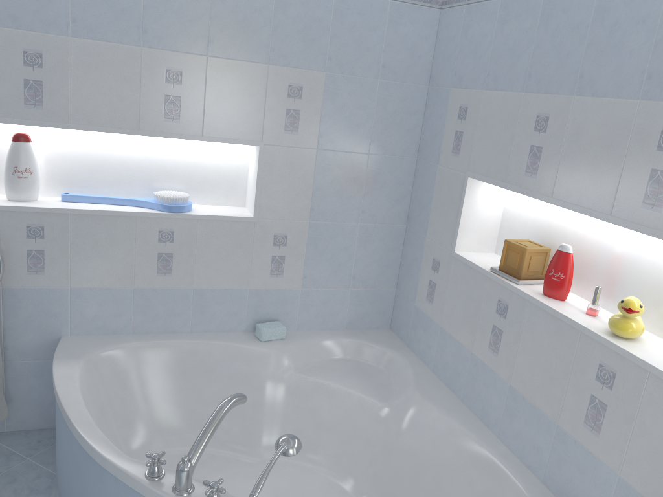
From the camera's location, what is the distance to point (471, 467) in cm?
205

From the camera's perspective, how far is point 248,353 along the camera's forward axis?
2583 mm

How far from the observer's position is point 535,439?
1.91m

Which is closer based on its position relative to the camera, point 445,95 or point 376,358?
point 445,95

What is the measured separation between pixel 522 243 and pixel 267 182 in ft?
3.65

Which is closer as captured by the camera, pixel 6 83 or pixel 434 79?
pixel 6 83

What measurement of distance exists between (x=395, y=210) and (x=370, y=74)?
0.65m

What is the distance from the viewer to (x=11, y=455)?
2.35 m

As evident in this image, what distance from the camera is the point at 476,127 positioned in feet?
7.48

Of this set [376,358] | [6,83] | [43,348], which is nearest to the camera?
[6,83]

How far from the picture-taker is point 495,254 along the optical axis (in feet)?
8.05

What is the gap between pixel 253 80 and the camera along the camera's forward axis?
94.6 inches

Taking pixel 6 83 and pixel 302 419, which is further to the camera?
pixel 302 419

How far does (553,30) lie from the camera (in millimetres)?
1877

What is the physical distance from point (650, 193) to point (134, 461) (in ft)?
5.41

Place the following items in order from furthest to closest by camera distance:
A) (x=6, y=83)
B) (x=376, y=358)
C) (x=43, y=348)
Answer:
(x=376, y=358) > (x=43, y=348) > (x=6, y=83)

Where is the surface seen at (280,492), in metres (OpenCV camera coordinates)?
(-0.20, 0.98, 2.30)

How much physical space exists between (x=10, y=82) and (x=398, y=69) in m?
1.57

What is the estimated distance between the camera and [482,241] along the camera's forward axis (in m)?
2.43

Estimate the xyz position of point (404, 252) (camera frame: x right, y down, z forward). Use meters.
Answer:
(0.36, 0.02, 2.84)

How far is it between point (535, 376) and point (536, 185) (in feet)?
2.10

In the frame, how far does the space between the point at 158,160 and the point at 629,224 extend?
74.7 inches

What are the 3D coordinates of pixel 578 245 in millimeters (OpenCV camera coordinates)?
(863, -10, 2006)
